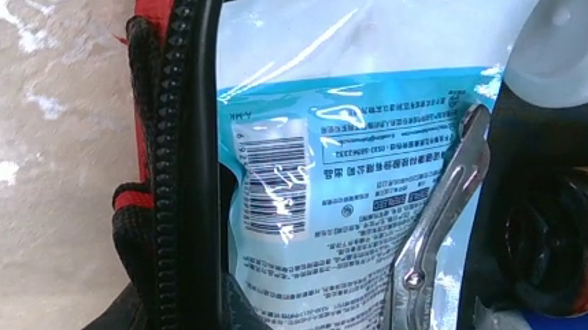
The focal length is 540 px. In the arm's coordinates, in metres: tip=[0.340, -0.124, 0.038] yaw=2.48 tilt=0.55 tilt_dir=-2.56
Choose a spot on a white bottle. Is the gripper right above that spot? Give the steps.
White bottle: at (581, 49)
Where the gripper would land: (178, 244)
Offset right in the picture ~ 0.098 m
Offset up in the picture ~ 0.063 m
Picture right, in the arm's axes = (cos(yaw), sin(yaw)) = (cos(2.48), sin(2.48)) = (-0.789, 0.614)
Picture up, in the arm's axes = (-sin(yaw), cos(yaw)) = (-0.614, -0.789)
Move = offset right * picture right + offset up * picture up = 0.098 * (-0.789, 0.614) + 0.063 * (-0.614, -0.789) = (-0.116, 0.010) m
New position = tip + move = (0.340, -0.124) + (-0.116, 0.010) = (0.224, -0.114) m
Length of the move = sqrt((-0.116)**2 + 0.010**2) = 0.116 m
Lined up (within 0.02 m)? 0.116 >= 0.02, so no
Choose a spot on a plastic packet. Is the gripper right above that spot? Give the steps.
Plastic packet: at (352, 70)
Where the gripper would land: (178, 244)
Offset right in the picture ~ 0.041 m
Offset up in the picture ~ 0.057 m
Picture right, in the arm's axes = (cos(yaw), sin(yaw)) = (cos(2.48), sin(2.48)) = (-0.789, 0.614)
Picture up, in the arm's axes = (-sin(yaw), cos(yaw)) = (-0.614, -0.789)
Move = offset right * picture right + offset up * picture up = 0.041 * (-0.789, 0.614) + 0.057 * (-0.614, -0.789) = (-0.067, -0.020) m
New position = tip + move = (0.340, -0.124) + (-0.067, -0.020) = (0.273, -0.144) m
Length of the move = sqrt((-0.067)**2 + (-0.020)**2) = 0.070 m
Lined up (within 0.02 m)? 0.070 >= 0.02, so no
